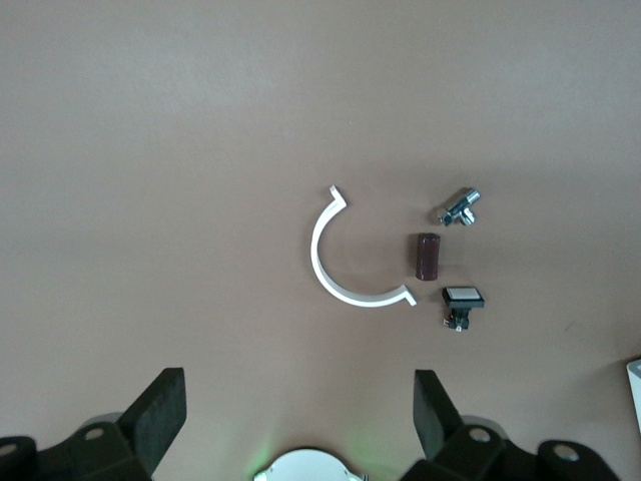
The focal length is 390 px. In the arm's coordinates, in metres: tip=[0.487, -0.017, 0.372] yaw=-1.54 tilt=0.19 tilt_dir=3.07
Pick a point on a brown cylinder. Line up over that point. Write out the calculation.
Brown cylinder: at (428, 241)
Spot straight below the gripper: (320, 217)
Gap right in the picture ~ 0.141 m
Gap up in the picture ~ -0.031 m
Picture right, in the arm's axes = (cos(yaw), sin(yaw)) = (cos(-1.54), sin(-1.54)) = (0.031, -1.000)
Picture up, in the arm's axes = (-sin(yaw), cos(yaw)) = (1.000, 0.031)
Move = gap right * picture right + gap up * picture up = 0.141 * (0.031, -1.000) + (-0.031) * (1.000, 0.031) = (-0.027, -0.142) m
Goal = tip + move = (0.487, -0.017) + (-0.027, -0.142) = (0.460, -0.159) m
Length of the move = sqrt((-0.027)**2 + (-0.142)**2) = 0.145 m
Lined up before the move (within 0.02 m)? 0.145 >= 0.02, so no
